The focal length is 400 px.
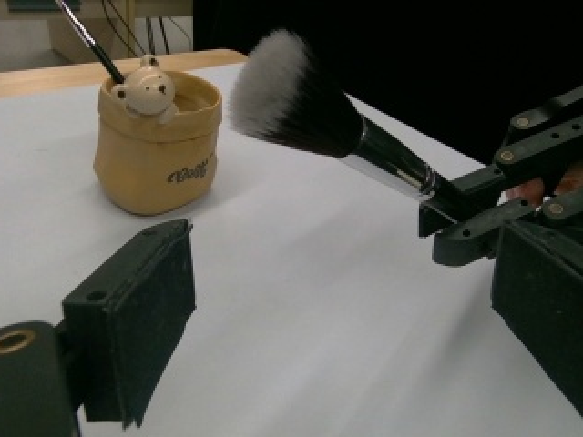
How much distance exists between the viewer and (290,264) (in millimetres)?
275

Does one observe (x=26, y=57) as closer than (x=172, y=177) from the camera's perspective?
No

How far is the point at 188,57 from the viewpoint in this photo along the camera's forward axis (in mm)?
575

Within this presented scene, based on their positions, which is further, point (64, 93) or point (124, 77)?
point (64, 93)

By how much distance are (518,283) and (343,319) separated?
0.171 metres

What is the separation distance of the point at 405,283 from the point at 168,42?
1.792 metres

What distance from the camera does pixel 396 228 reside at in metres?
0.337

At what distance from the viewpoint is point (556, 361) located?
0.074m

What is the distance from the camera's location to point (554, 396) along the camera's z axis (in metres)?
0.239

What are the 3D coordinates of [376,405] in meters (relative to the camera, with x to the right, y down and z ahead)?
(0.045, 0.100, 0.209)

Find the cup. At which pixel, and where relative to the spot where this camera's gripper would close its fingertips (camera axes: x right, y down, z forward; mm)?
(155, 144), offset (-97, -52, 134)

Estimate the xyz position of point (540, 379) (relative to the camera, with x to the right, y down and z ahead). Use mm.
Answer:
(159, 103, 246)

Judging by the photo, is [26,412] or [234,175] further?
[234,175]

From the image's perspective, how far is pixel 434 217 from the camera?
0.167 metres

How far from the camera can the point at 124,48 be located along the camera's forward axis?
4.943ft

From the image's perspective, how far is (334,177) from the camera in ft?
1.237

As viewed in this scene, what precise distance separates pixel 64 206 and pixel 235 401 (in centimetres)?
17.6

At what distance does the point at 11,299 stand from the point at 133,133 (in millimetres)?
112
